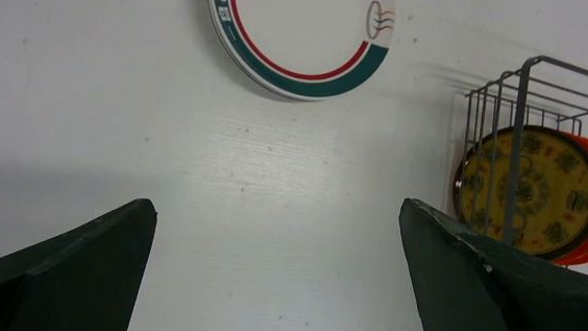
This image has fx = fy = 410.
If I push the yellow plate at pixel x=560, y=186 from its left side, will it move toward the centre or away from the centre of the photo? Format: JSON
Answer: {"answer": "away from the centre"}
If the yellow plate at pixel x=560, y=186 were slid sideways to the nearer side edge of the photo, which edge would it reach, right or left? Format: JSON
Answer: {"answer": "right"}
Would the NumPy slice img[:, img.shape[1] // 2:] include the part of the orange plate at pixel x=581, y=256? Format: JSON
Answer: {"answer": "yes"}
